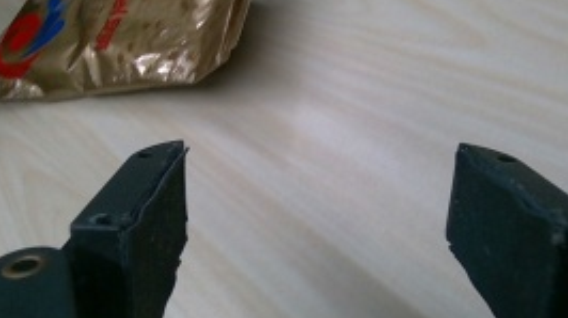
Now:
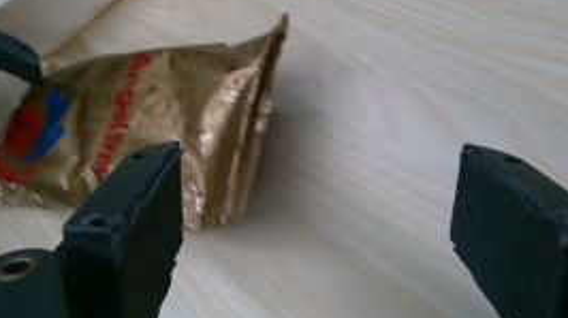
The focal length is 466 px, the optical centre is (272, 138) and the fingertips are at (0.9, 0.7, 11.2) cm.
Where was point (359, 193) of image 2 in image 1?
[338, 53]
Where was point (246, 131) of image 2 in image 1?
out of view
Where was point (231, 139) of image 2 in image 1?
[225, 2]
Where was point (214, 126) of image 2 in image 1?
out of view
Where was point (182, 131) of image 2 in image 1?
[178, 9]
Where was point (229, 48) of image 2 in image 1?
out of view
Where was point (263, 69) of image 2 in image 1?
out of view
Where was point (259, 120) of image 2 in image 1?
out of view
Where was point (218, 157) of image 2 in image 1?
[212, 21]
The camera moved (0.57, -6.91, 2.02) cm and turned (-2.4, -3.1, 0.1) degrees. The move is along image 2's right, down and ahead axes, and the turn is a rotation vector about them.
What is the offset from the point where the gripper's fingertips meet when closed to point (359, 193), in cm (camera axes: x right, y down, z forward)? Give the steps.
In image 1: (338, 53)
Lens distortion: small
Corrected for the turn = (338, 53) rotated by (2.4, 3.1, -0.1) degrees = (364, 32)
Disparity in y = 32 − 193 = -161 px
Pixels from centre = 32 − 138 = -106 px
Depth = (focal length × move down − pixels from centre × move ahead) ÷ disparity = (466 × (-6.91) − (-106) × 2.02) ÷ (-161) = (-3220.06 − (-214.12)) ÷ (-161) = -3005.94 ÷ (-161) = 18.7 cm
Right of the camera = (x − centre x) × depth ÷ focal length = (359 − 272) × 18.7 ÷ 466 = 3.5 cm
Down from the camera = (y − centre y) × depth ÷ focal length = (193 − 138) × 18.7 ÷ 466 = 2.2 cm
From the fingertips = (right, down, depth) − fingertips = (3.5, 2.2, 18.7) − (0.9, 0.7, 11.2) = (2.6, 1.5, 7.5) cm
Would the fingertips close on that exact spot? no
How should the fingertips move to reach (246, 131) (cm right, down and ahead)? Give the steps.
In image 1: out of view, so can't triangulate
Depth ≈ 18.2 cm
Right of the camera = (x − centre x) × depth ÷ focal length = (246 − 272) × 18.2 ÷ 466 = -1.0 cm
Down from the camera = (y − centre y) × depth ÷ focal length = (131 − 138) × 18.2 ÷ 466 = -0.3 cm
From the fingertips = (right, down, depth) − fingertips = (-1.0, -0.3, 18.2) − (0.9, 0.7, 11.2) = (-1.9, -1.0, 7.0) cm
Would the fingertips close on that exact spot? no
